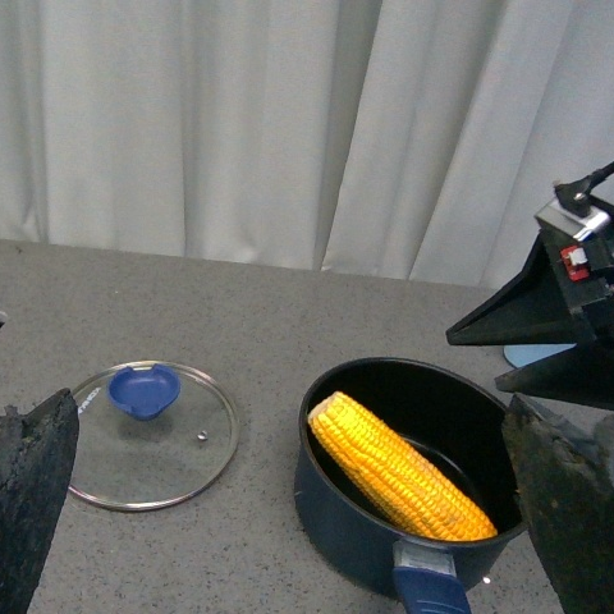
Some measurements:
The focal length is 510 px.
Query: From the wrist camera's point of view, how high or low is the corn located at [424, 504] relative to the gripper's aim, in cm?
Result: 21.0 centimetres down
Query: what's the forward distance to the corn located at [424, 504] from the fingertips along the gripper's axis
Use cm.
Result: 15.0 centimetres
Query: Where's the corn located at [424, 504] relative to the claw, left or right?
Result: Right
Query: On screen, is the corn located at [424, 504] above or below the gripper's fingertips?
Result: Below
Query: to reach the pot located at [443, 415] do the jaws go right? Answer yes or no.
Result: Yes
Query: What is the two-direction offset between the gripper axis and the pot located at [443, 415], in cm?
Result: 16.2 centimetres right, 22.2 centimetres down
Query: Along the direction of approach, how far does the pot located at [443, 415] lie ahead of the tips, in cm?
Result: 25.2 centimetres
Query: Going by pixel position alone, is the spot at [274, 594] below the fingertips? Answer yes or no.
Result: Yes
